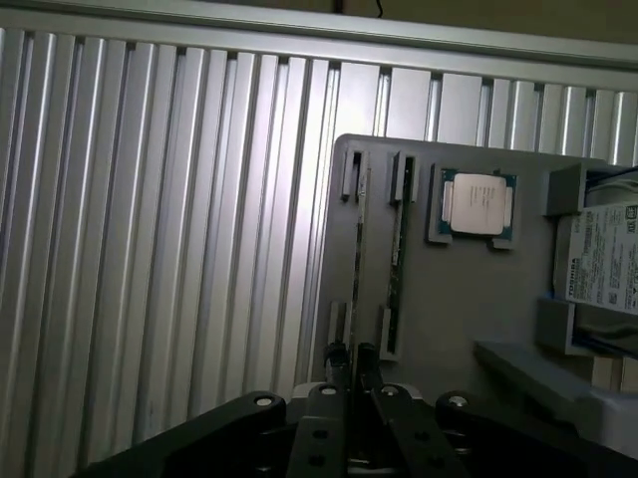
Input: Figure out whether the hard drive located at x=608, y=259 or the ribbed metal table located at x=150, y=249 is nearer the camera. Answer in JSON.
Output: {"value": "hard drive"}
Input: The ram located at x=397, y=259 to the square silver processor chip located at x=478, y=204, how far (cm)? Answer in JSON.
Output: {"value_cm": 6.9}
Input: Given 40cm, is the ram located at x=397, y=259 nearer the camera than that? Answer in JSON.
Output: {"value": true}
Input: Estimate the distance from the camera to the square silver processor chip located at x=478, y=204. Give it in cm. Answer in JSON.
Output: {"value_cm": 27.4}
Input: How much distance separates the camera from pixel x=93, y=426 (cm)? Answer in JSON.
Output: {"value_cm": 29.4}
